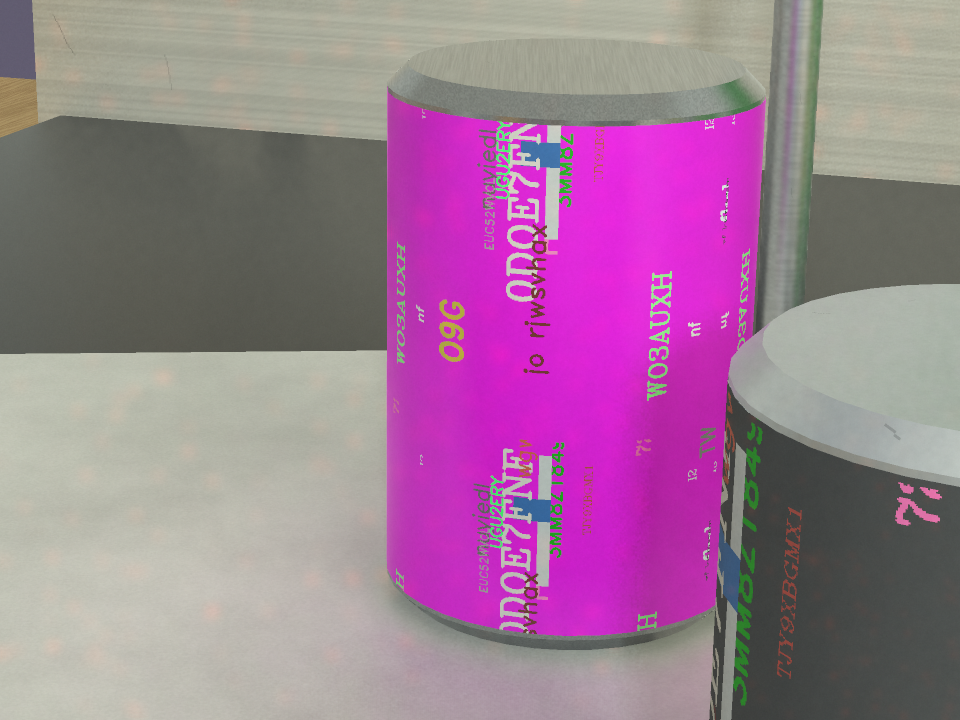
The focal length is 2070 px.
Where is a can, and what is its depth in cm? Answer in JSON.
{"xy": [565, 332], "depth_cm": 38.2}
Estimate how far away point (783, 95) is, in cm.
57.3
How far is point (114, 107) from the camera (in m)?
0.960
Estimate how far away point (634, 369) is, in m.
0.386
